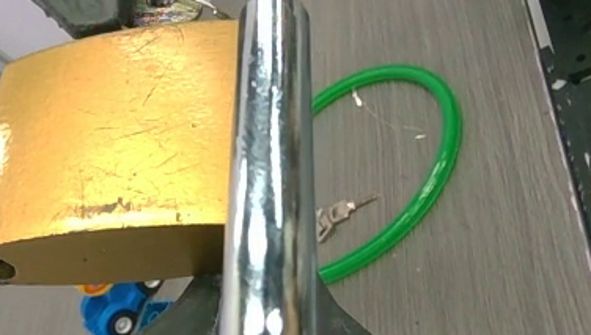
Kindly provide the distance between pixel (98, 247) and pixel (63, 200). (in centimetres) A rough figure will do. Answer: Approx. 1 centimetre.
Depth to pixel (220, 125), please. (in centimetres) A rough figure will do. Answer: Approx. 12 centimetres.
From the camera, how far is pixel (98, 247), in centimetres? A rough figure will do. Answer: Approx. 11 centimetres.
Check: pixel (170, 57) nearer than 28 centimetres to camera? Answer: Yes.
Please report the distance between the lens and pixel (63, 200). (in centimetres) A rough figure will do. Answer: Approx. 11 centimetres.
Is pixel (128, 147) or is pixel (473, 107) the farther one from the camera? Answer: Pixel (473, 107).
